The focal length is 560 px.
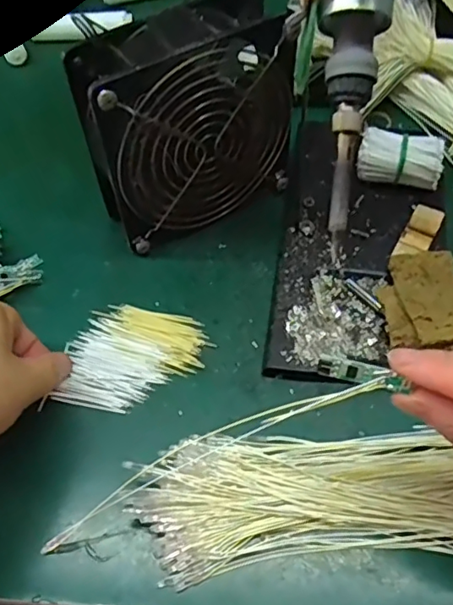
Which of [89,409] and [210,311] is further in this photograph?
[210,311]

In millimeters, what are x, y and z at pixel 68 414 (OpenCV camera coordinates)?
(-89, 63, 313)

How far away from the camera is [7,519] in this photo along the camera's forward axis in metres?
0.285

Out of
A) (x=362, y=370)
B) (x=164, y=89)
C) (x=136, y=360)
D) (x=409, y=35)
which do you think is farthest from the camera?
(x=409, y=35)

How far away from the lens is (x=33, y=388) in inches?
10.67

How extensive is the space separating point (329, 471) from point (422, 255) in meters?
0.147

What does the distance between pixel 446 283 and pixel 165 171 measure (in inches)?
6.87

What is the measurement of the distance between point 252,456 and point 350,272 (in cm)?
13.2

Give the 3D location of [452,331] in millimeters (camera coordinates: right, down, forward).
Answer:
(121, 16, 302)

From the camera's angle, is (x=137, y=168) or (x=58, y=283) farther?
(x=58, y=283)

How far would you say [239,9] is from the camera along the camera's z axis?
1.074 feet

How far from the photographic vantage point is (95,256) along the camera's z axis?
0.377 meters

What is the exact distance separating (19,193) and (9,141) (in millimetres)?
51

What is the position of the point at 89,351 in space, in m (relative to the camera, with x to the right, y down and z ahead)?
(-0.081, 0.029, 0.330)

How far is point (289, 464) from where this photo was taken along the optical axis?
278mm

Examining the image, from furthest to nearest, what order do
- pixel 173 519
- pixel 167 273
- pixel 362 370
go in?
pixel 167 273 → pixel 173 519 → pixel 362 370

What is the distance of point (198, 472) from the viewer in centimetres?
27.1

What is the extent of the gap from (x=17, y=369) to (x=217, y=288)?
137mm

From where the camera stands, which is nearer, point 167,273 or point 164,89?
point 164,89

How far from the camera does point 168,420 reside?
1.007ft

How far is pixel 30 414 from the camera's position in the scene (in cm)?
31.2

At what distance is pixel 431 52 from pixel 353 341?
23.1 cm

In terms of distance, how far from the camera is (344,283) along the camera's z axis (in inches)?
13.51
